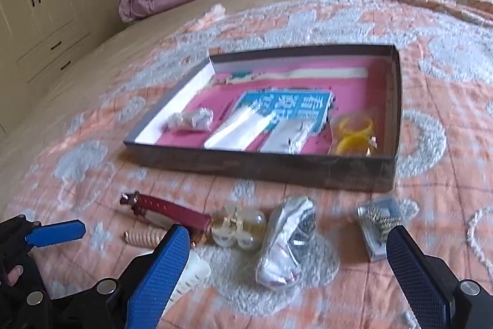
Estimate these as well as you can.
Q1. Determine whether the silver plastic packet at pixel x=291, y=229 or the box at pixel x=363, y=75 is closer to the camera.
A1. silver plastic packet

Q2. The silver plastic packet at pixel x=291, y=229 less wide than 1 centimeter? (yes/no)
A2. No.

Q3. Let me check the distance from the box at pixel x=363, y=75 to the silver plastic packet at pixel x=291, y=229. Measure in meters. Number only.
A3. 0.254

